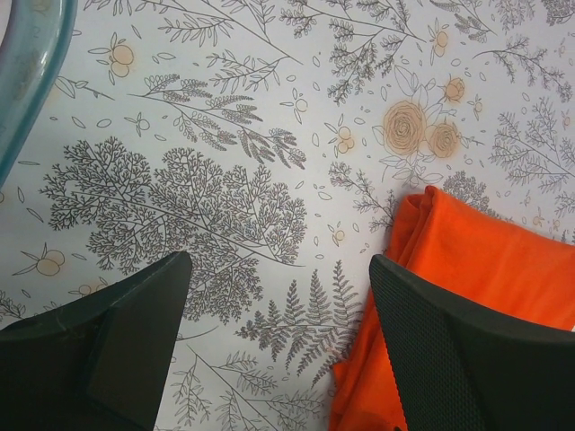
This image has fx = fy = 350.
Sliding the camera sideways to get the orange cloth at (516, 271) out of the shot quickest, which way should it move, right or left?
left

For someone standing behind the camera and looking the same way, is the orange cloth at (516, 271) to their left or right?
right

